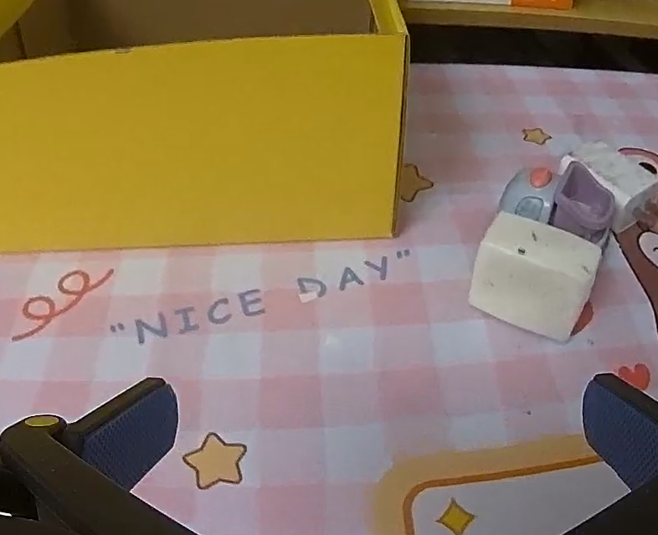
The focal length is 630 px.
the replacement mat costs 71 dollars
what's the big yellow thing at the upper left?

it's an open cardboard box.

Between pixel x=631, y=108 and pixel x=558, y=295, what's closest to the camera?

pixel x=558, y=295

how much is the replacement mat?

it costs 71 dollars.

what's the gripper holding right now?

nothing, it's open and empty

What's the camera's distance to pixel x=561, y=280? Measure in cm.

26.0 cm

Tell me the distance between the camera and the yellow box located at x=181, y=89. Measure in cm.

26.3 cm

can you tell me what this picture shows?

an open gripper is over a pink checkered surface with cartoon prints, with a big cardboard box on the left and a small cluster of pale objects on the right.

